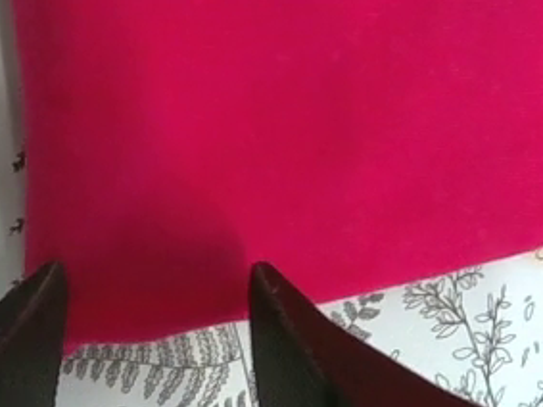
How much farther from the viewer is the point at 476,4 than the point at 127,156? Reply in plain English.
The point at 476,4 is more remote from the camera than the point at 127,156 by 1.0 in.
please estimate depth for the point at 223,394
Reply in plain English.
The camera's distance to the point at 223,394 comes out to 7.1 in.
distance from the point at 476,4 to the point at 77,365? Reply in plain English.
A straight line from the point at 476,4 to the point at 77,365 would be 4.5 in long.
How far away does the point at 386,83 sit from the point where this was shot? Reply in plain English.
The point at 386,83 sits 6.4 in from the camera.
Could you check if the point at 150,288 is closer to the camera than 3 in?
nope
